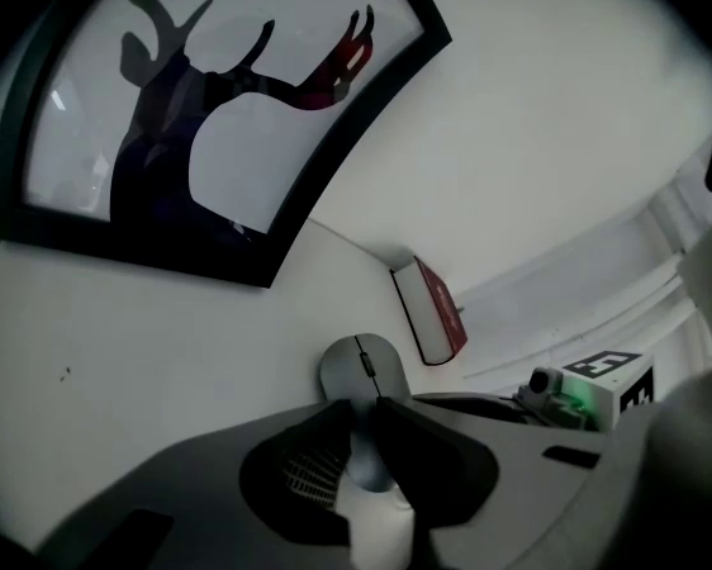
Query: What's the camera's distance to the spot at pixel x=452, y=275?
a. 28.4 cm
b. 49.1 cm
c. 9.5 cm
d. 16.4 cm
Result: b
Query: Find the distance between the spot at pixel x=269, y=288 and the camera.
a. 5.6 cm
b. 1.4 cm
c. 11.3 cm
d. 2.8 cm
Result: c
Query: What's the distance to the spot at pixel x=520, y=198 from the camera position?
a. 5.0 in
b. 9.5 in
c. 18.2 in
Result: b
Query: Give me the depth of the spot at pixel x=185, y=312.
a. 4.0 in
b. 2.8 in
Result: b
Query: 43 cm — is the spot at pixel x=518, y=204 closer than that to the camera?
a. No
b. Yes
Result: b
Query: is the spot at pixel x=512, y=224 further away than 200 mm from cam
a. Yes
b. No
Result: a
